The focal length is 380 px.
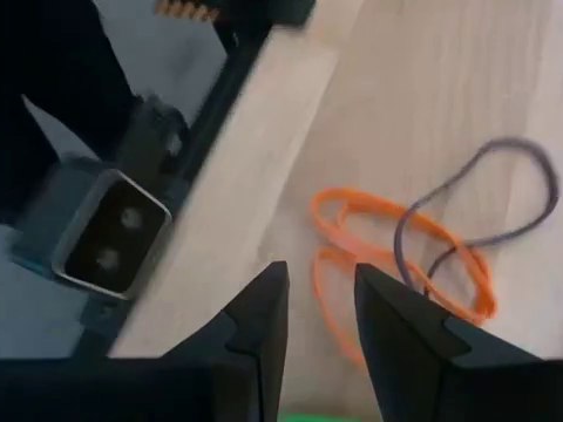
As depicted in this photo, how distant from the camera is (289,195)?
176 mm

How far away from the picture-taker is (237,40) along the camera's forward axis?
22.2 cm

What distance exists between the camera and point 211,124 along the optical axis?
202 mm

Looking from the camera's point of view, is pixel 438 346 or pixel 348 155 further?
pixel 348 155

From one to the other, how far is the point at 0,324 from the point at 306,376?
900 mm

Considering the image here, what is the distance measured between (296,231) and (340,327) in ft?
0.147

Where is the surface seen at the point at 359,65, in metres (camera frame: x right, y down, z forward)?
(0.041, -0.076, 0.198)

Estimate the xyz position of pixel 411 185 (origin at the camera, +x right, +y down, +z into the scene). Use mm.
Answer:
(57, -11, 165)

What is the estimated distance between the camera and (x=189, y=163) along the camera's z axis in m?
0.192

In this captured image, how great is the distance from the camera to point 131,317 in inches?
6.58

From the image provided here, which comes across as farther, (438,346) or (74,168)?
(74,168)

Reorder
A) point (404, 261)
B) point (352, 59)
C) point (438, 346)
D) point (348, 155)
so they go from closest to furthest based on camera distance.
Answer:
1. point (438, 346)
2. point (404, 261)
3. point (348, 155)
4. point (352, 59)

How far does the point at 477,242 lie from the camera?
5.90 inches

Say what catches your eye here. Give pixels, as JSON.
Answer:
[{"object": "dark band", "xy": [502, 192]}]

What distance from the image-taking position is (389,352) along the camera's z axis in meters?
0.078

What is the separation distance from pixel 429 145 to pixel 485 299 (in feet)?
0.230

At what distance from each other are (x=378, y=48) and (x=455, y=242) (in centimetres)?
11.1

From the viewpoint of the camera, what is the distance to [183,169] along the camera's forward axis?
0.623ft
